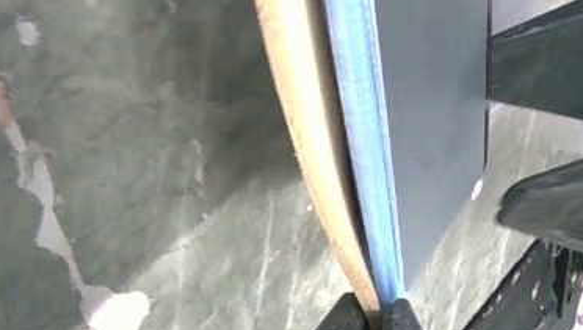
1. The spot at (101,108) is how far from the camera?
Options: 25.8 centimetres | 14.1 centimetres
14.1 centimetres
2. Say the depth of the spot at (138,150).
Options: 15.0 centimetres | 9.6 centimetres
15.0 centimetres
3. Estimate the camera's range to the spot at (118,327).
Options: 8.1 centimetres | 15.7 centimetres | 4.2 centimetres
15.7 centimetres
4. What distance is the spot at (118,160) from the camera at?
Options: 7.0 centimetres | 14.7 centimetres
14.7 centimetres
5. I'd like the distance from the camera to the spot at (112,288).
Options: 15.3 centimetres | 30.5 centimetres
15.3 centimetres
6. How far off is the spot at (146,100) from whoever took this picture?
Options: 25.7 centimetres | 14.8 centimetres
14.8 centimetres
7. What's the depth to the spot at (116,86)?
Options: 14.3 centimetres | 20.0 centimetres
14.3 centimetres
